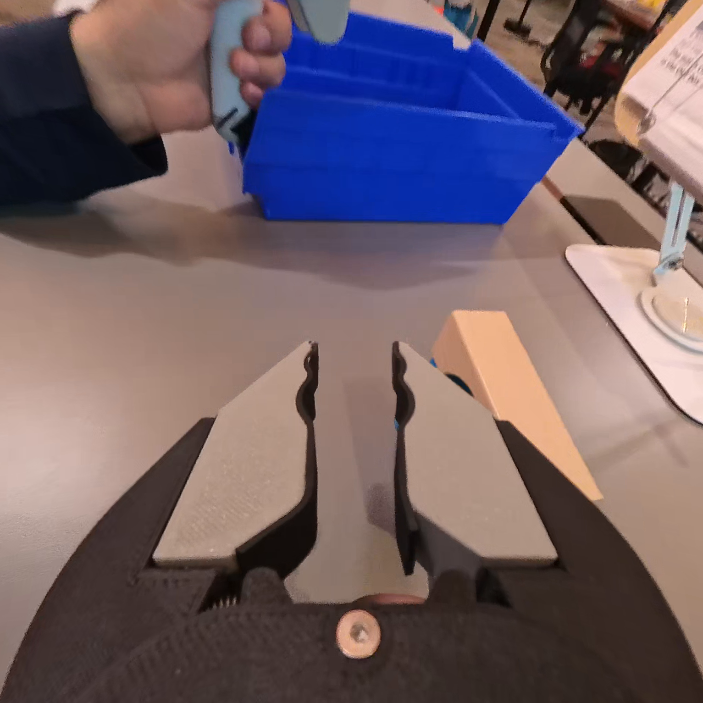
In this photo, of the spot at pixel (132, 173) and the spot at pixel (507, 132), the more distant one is the spot at pixel (507, 132).
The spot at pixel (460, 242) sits three hundred seventy-nine millimetres from the camera.
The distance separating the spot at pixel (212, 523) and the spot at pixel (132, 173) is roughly two hundred eighty-five millimetres.
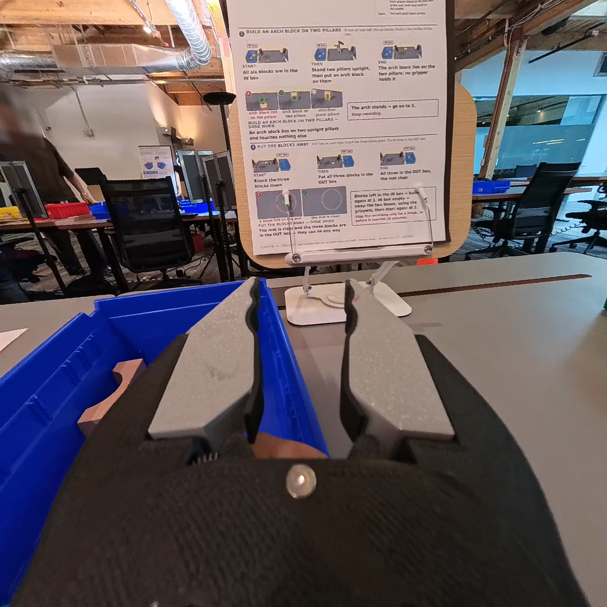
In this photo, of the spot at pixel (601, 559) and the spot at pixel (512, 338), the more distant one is the spot at pixel (512, 338).
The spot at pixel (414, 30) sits three hundred thirty-five millimetres from the camera.
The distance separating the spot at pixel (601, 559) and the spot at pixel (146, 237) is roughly two thousand three hundred seventy-two millimetres.
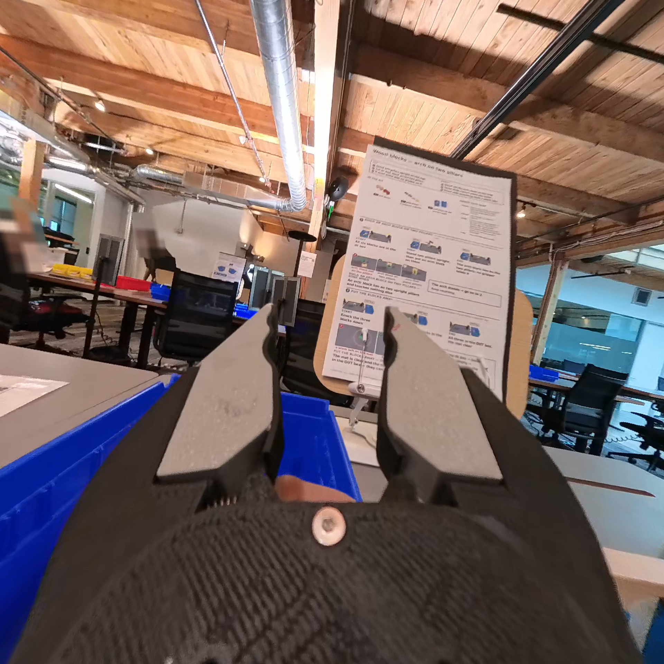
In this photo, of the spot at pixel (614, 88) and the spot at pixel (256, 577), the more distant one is the spot at pixel (614, 88).
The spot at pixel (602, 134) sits two thousand eight hundred twenty-five millimetres from the camera.
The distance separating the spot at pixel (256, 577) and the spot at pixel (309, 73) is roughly three thousand five hundred twenty-eight millimetres.
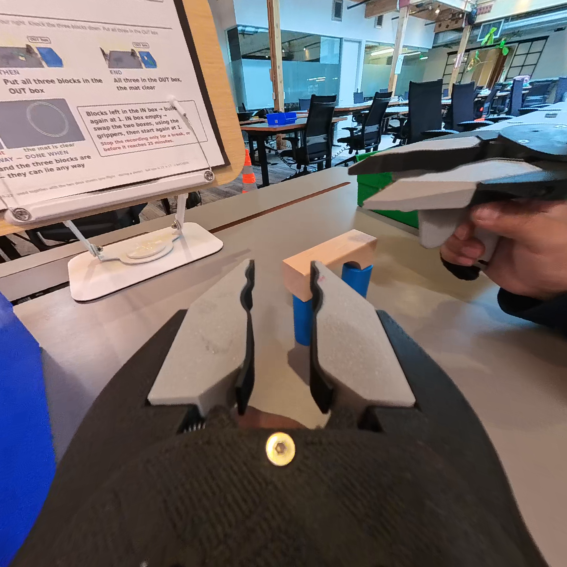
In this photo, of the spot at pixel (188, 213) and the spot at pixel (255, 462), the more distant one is the spot at pixel (188, 213).
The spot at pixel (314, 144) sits two thousand eight hundred seventy-seven millimetres from the camera.
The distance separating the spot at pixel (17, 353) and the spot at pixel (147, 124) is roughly two hundred sixty-four millimetres.
